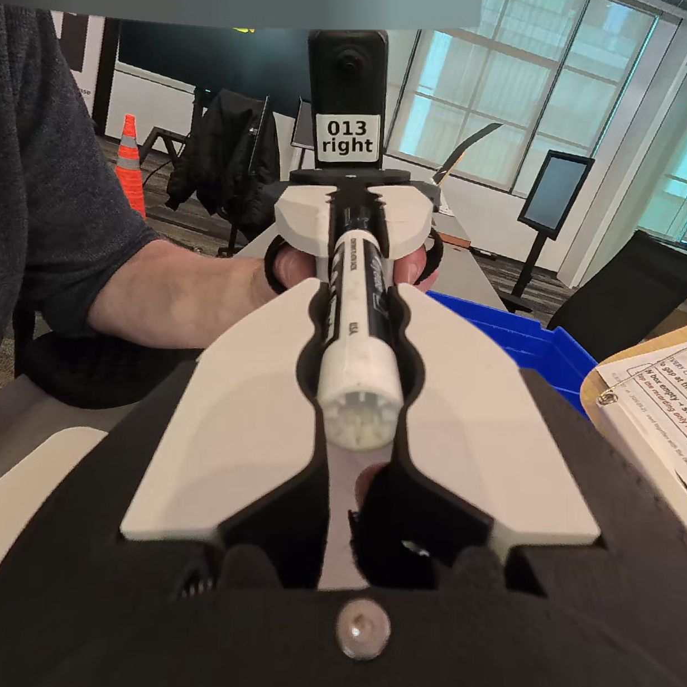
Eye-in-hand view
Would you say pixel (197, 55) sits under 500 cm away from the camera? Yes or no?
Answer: yes
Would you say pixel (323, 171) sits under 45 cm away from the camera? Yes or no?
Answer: yes
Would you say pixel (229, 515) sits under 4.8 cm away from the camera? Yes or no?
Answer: no
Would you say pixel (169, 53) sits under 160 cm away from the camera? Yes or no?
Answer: no
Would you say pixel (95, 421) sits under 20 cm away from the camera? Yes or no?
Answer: no
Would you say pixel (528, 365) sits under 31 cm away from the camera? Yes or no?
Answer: no
